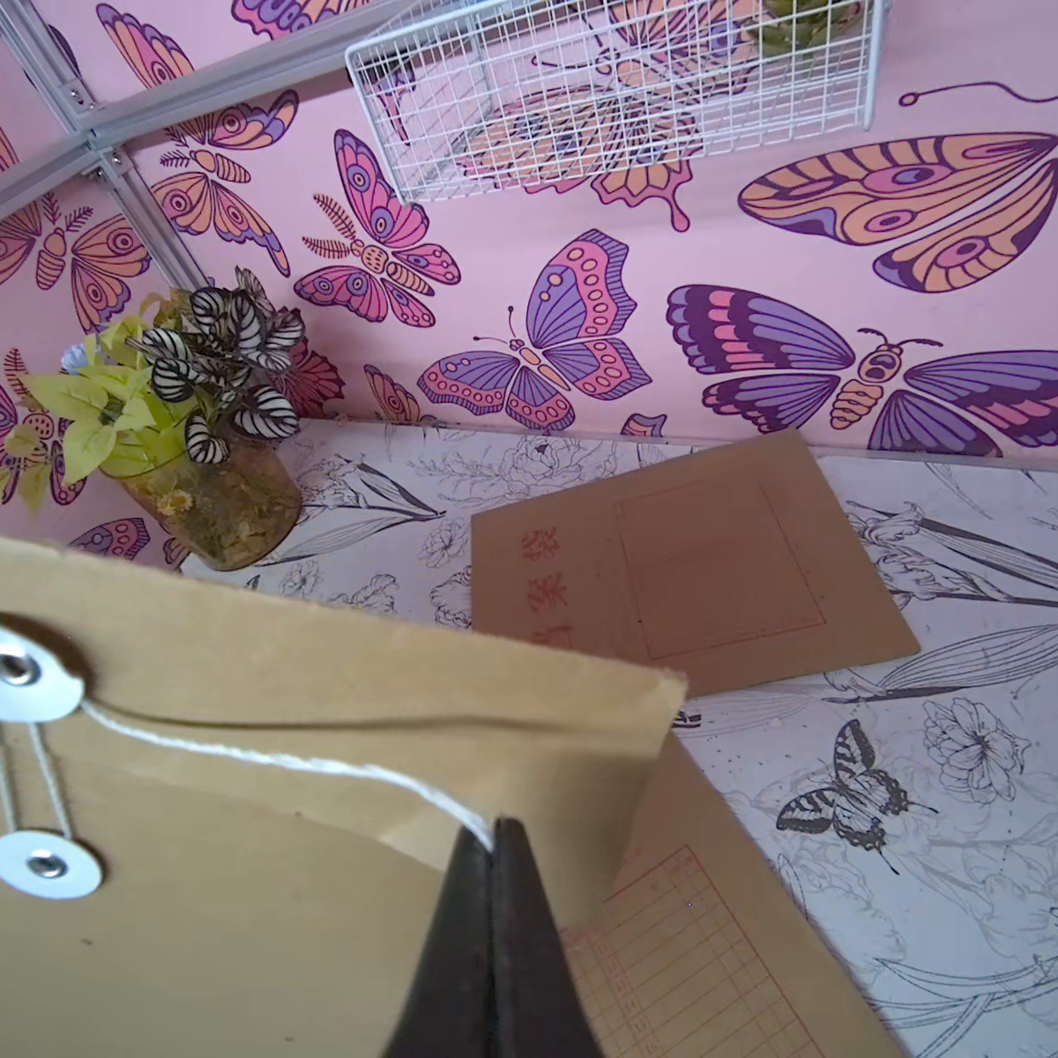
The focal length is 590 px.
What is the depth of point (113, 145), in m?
0.673
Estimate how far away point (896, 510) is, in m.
0.504
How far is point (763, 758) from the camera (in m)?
0.419
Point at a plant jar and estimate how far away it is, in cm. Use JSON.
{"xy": [230, 504], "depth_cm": 67.9}
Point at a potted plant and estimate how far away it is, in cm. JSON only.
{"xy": [171, 406], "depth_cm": 54.7}
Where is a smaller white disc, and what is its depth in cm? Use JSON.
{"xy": [36, 861], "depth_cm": 13.4}
